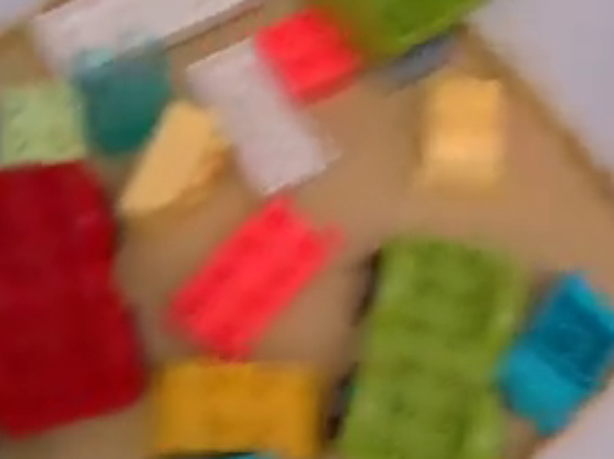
(1) 7 cm wide hole, the smaller yellow-orange block pass or not
(Y/N)
Solution: Y
(2) Check the length of the smaller yellow-orange block. Tell me briefly.
Solution: 6 cm or so.
